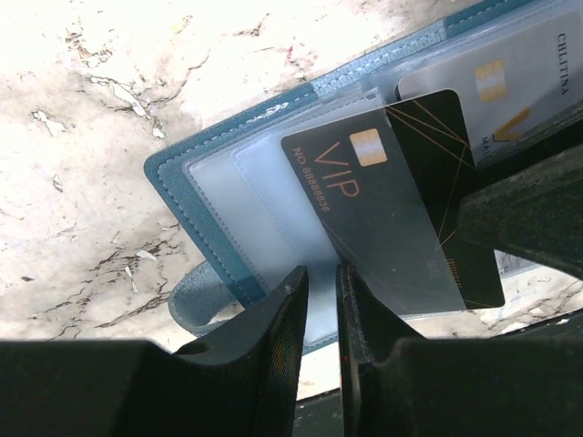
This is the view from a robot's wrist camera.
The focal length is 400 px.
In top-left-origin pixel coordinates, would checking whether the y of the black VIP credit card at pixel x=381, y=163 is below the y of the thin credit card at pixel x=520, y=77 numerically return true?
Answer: no
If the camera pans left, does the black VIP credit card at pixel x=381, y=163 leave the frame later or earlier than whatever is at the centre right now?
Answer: earlier
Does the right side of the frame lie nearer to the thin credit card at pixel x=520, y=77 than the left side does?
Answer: yes
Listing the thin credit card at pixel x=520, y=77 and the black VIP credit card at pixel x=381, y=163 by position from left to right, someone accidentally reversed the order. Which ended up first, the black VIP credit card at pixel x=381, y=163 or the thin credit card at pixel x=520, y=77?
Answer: the thin credit card
